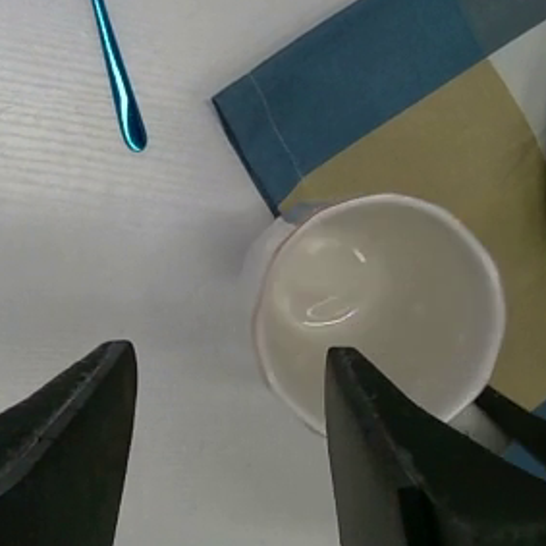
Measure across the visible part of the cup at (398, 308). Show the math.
Physical span ≈ 8.5 cm
Opposite edges: (252, 323), (503, 299)
Apparent span = sqrt((503 - 252)^2 + (323 - 299)^2) = 252 px
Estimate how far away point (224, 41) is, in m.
0.38
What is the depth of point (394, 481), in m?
0.08
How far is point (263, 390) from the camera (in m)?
0.40
